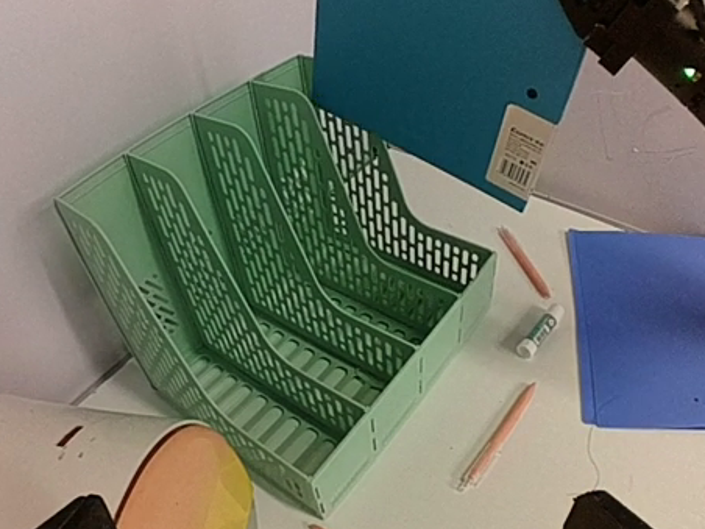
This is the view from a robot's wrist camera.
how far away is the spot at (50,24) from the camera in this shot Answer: 41.2 centimetres.
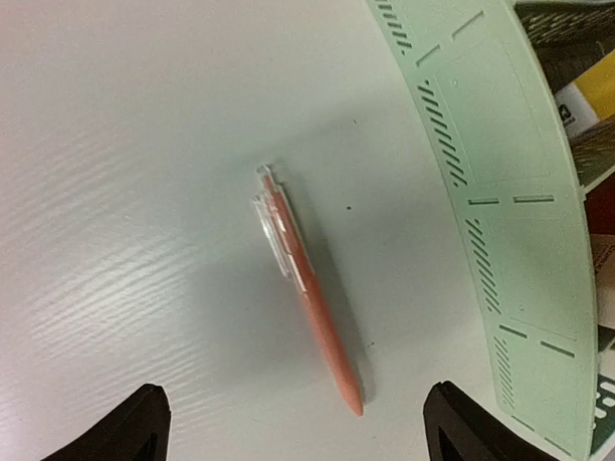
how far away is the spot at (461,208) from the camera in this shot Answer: 18.6 centimetres.
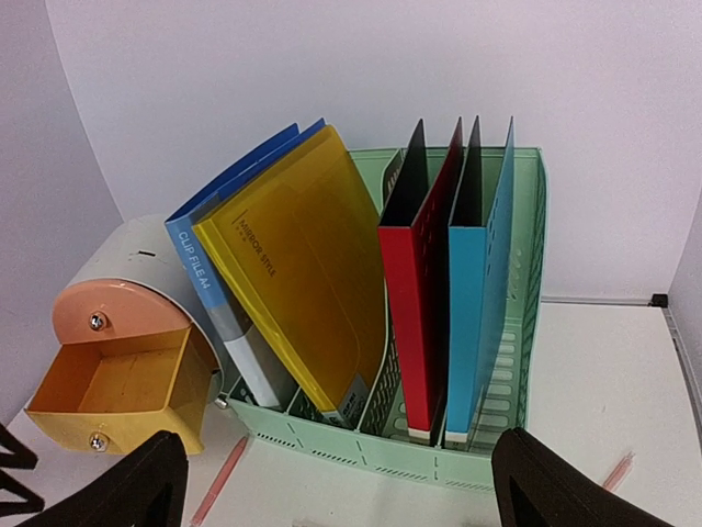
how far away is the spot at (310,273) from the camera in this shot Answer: 34.9 centimetres.
